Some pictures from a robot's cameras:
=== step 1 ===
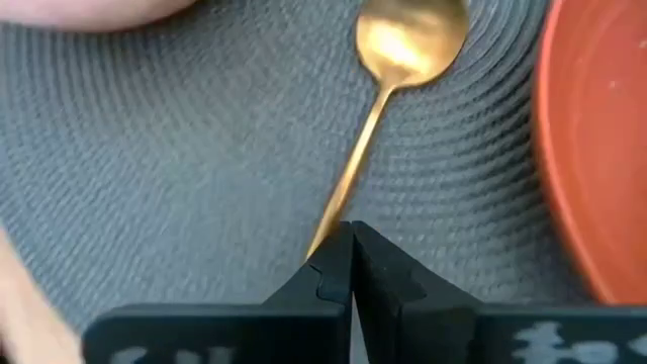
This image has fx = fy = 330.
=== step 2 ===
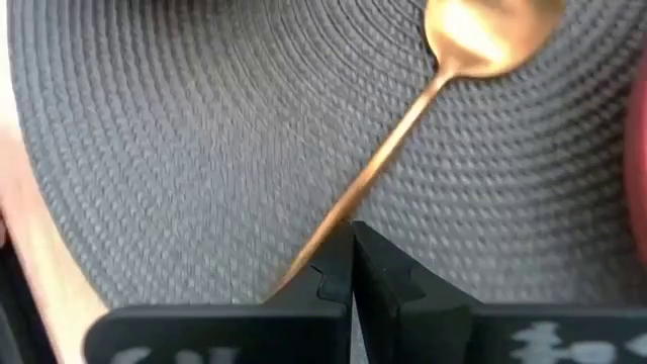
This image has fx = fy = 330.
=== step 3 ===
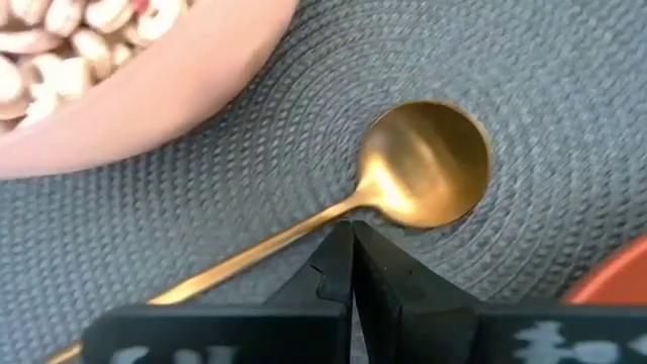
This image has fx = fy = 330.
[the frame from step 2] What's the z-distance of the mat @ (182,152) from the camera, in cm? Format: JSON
{"value_cm": 11.9}
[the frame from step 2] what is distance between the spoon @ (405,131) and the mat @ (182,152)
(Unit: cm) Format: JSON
{"value_cm": 8.0}
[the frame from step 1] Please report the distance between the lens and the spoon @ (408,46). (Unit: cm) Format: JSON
{"value_cm": 11.9}
